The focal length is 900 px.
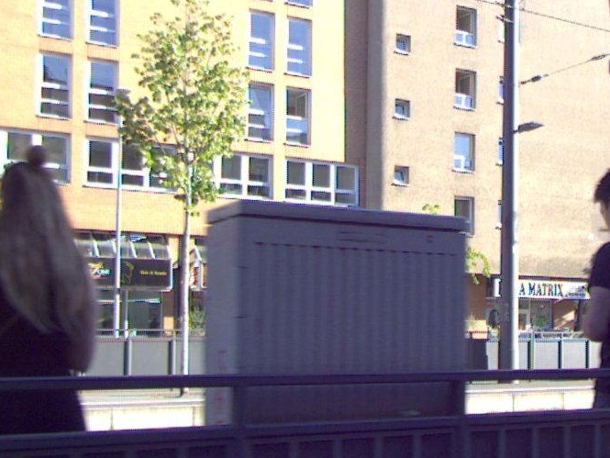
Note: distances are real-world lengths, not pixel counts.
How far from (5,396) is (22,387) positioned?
166mm

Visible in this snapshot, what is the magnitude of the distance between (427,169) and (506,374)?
36.9m

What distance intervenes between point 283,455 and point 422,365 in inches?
267

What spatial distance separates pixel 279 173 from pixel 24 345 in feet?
113

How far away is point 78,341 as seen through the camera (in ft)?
9.17

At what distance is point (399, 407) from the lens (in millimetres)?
2650

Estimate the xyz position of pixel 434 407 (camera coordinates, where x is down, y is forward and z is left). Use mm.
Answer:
(515, 2678, -394)

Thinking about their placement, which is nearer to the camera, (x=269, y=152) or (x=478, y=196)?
(x=269, y=152)

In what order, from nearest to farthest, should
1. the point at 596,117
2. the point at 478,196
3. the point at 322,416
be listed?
the point at 322,416, the point at 478,196, the point at 596,117

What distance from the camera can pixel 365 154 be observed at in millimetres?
38399

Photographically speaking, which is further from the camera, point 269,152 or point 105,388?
point 269,152

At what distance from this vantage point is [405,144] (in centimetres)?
3877

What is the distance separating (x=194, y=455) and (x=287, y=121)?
28.6 meters

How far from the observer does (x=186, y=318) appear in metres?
2.68

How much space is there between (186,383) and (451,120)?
38.3 m

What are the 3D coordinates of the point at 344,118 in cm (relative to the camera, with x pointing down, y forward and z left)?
(-440, 3835, -175)

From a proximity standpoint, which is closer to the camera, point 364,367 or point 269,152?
point 364,367

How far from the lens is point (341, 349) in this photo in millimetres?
2587

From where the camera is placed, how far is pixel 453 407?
2634 millimetres

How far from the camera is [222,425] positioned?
1134 centimetres

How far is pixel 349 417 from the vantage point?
2478 millimetres

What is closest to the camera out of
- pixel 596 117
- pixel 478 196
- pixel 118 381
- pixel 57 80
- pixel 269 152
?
pixel 118 381

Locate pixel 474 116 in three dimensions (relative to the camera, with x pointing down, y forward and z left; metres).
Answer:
(-4.85, 40.33, -7.68)
